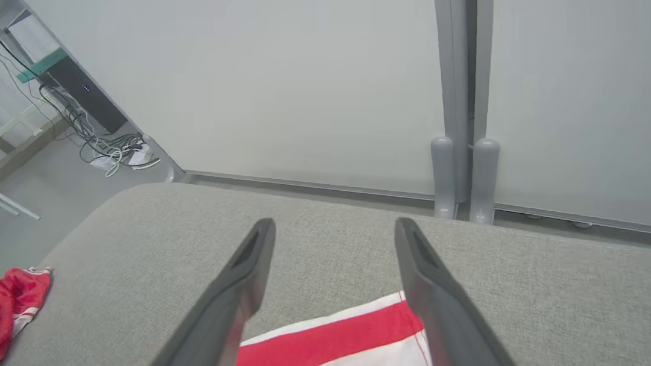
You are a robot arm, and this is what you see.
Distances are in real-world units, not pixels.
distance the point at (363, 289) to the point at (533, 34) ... 35.9 cm.
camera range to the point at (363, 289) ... 23.5 cm.
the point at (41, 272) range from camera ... 39.8 cm.
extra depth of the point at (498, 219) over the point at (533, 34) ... 22.4 cm.
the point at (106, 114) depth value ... 175.5 cm.
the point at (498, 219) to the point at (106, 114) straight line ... 206.4 cm.
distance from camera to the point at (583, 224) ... 50.7 cm.
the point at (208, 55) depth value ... 61.3 cm.
